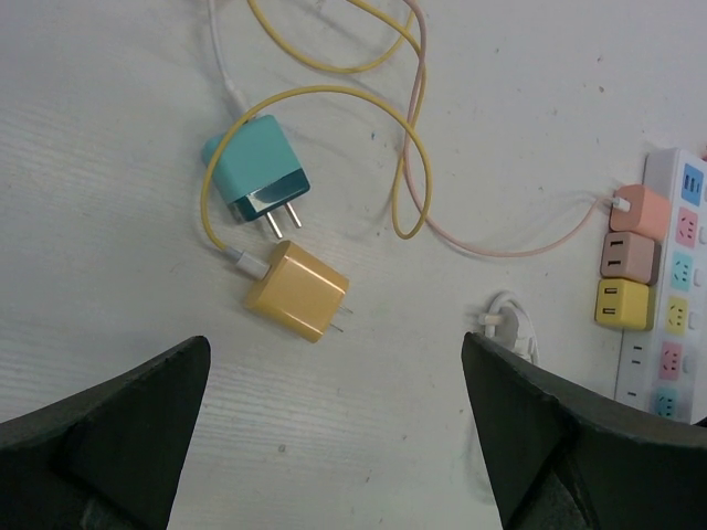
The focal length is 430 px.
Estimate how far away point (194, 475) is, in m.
0.230
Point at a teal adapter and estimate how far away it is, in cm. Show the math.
Pixel: (259, 173)
Endpoints: (224, 201), (299, 161)
Apparent span = √((299 - 224)² + (201 - 161)²) = 85 px
Real span ≈ 4.4 cm
Distance from the camera = focal length × real span / apparent span = 430 × 4.4 / 85 = 22.3 cm
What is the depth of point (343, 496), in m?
0.270
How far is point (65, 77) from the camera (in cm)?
20.1
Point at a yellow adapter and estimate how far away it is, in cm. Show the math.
Pixel: (301, 293)
Endpoints: (267, 273), (334, 313)
Apparent span = √((334 - 267)² + (313 - 273)²) = 78 px
Real span ≈ 4.2 cm
Distance from the camera = focal length × real span / apparent span = 430 × 4.2 / 78 = 23.2 cm
